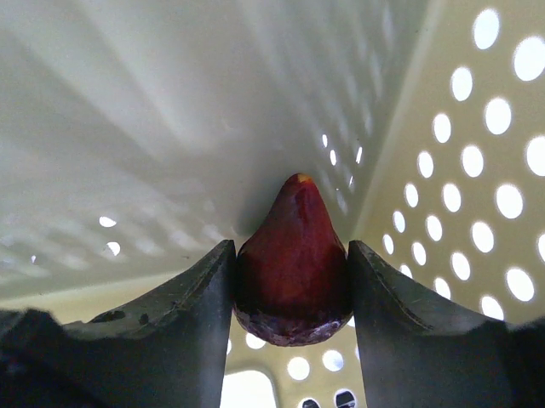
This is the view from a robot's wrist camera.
I want to know how far the dark red toy fruit is from the camera. (in cm)
12.6 cm.
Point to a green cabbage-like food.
Not visible.
